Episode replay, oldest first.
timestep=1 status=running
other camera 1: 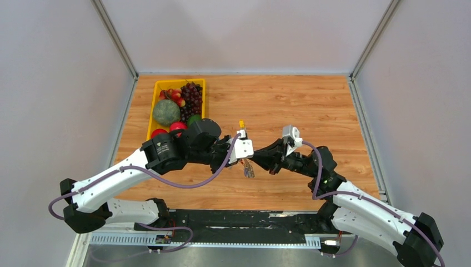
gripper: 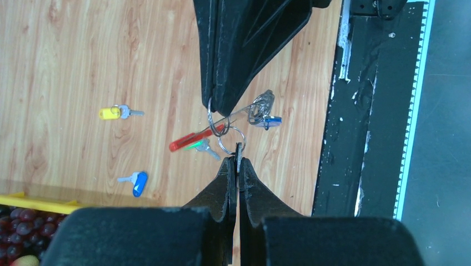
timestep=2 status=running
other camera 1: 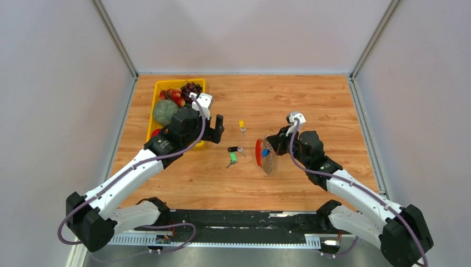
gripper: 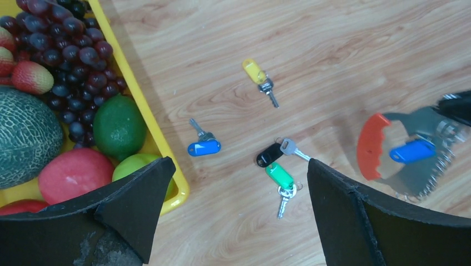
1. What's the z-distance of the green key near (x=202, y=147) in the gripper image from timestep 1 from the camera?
approx. 0.424 metres
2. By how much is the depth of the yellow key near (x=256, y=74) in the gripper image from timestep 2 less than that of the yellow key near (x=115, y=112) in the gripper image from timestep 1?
0.064 metres
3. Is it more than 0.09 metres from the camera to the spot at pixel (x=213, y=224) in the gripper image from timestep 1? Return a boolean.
false
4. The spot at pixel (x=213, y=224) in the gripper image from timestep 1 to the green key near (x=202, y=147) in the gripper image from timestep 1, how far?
approx. 0.387 metres
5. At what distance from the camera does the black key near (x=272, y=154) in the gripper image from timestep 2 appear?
approx. 0.357 metres
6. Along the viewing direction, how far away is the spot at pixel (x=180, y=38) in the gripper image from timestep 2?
approx. 0.398 metres
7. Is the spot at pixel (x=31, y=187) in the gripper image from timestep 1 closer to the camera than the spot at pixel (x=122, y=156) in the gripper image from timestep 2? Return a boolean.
false
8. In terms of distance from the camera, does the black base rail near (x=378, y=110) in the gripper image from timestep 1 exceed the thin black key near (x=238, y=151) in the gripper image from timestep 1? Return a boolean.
true
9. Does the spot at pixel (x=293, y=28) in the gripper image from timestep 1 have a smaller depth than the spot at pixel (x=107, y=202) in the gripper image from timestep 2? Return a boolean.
false
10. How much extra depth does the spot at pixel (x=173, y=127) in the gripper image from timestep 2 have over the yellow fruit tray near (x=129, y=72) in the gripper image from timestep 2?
approx. 0.052 metres
